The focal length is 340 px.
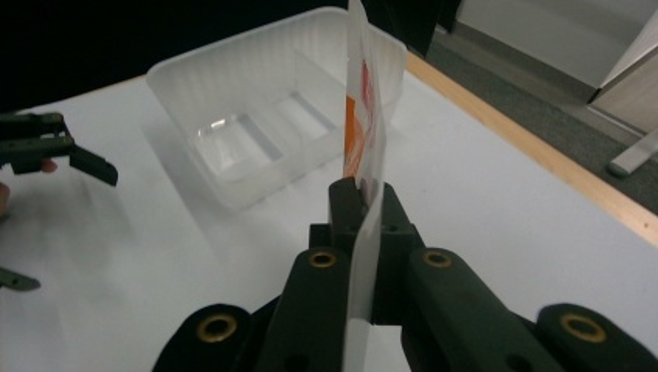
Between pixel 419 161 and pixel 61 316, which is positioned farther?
pixel 419 161

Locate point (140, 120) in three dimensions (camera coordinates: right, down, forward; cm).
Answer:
(-22.7, -7.9, 40.5)

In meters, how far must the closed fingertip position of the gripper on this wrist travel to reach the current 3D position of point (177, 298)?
0.226

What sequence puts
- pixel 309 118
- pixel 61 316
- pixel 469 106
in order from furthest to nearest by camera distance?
pixel 469 106 > pixel 309 118 > pixel 61 316

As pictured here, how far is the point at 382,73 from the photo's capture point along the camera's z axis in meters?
0.380

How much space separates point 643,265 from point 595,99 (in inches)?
59.34

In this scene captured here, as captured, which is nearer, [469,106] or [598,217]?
[598,217]

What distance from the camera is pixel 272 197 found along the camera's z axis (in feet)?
1.102

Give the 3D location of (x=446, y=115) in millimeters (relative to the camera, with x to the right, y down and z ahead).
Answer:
(145, -86, 414)

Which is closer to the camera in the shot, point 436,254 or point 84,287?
point 436,254

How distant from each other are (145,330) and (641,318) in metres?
0.388

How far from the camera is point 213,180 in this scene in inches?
12.08

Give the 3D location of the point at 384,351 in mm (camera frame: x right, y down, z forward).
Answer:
(41, 124, 250)

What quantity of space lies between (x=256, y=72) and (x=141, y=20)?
909 mm

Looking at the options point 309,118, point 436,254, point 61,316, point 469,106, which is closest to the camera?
point 436,254

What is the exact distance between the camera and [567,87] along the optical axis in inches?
57.49

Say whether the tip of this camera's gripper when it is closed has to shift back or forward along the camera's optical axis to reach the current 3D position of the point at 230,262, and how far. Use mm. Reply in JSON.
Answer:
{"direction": "forward", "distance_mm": 182}

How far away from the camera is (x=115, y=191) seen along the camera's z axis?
340mm

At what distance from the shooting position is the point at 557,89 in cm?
149.6

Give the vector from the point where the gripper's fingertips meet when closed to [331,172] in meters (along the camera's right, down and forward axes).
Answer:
(-0.006, -0.020, 0.244)

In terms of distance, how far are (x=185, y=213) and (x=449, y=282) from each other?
307 millimetres

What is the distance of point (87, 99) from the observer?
429mm

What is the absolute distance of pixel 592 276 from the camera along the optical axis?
28.7 cm

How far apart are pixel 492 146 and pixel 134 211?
0.386 m

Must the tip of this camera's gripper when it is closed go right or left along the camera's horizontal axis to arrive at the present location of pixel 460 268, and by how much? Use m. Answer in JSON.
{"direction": "right", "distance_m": 0.018}

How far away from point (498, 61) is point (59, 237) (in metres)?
1.797

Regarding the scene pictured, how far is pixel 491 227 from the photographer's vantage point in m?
0.317
